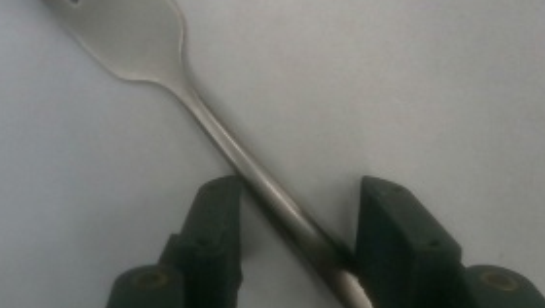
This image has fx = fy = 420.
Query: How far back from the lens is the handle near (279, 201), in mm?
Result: Around 108 mm
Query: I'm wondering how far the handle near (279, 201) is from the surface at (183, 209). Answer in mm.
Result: Around 25 mm
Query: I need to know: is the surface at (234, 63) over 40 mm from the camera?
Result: Yes
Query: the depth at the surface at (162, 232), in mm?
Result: Around 109 mm
